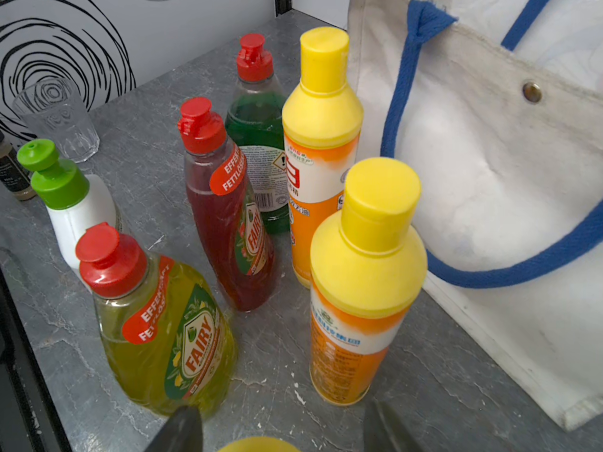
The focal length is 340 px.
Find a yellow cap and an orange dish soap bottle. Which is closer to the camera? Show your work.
Yellow cap: pixel (323, 42), depth: about 18.7 cm
Orange dish soap bottle: pixel (370, 264), depth: about 13.6 cm
Comparison: 13.6 < 18.7
Answer: orange dish soap bottle
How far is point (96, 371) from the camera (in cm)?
33.2
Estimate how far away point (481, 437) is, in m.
0.278
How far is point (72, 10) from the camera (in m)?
0.565
